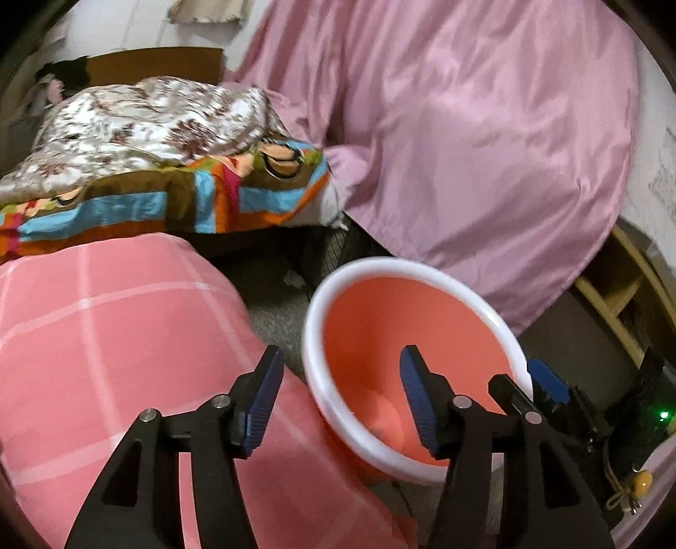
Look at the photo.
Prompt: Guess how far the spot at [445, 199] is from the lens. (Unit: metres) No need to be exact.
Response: 0.48

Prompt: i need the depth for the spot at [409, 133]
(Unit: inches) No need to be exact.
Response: 19

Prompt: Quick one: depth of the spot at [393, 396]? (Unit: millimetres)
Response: 479

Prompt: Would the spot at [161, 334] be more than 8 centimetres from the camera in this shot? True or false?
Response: true

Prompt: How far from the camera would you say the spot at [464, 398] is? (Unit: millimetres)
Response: 75

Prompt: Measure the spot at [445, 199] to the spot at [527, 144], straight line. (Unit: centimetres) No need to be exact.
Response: 22

